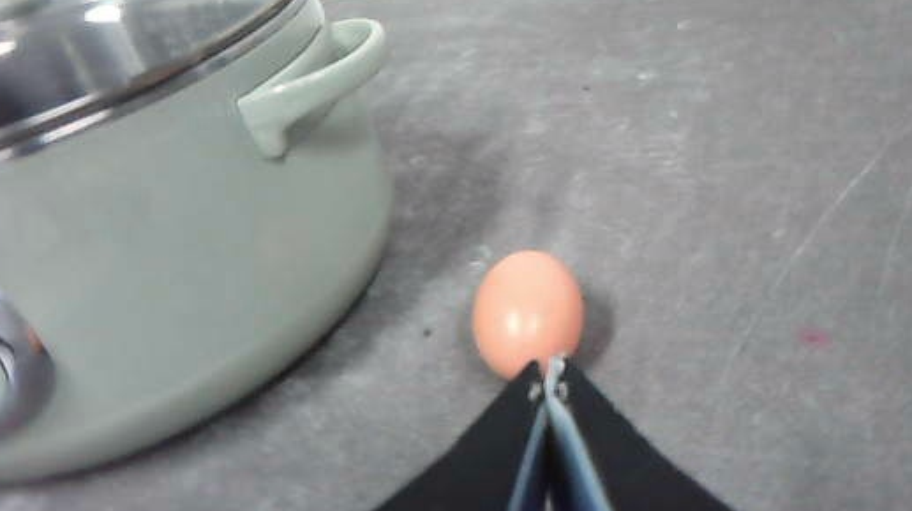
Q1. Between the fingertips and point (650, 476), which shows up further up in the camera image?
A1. the fingertips

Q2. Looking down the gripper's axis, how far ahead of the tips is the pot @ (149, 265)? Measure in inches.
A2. approx. 5.0 inches

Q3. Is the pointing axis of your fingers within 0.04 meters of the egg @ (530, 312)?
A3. no

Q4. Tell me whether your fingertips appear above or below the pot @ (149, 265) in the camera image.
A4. below

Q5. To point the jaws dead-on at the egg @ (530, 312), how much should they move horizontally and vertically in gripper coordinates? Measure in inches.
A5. left by 0.3 inches; down by 2.4 inches

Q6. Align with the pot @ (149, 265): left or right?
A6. left

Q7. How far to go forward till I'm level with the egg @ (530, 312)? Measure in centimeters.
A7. approx. 14.3 centimeters

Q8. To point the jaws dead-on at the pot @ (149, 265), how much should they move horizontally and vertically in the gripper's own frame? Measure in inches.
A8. left by 5.2 inches; down by 1.4 inches

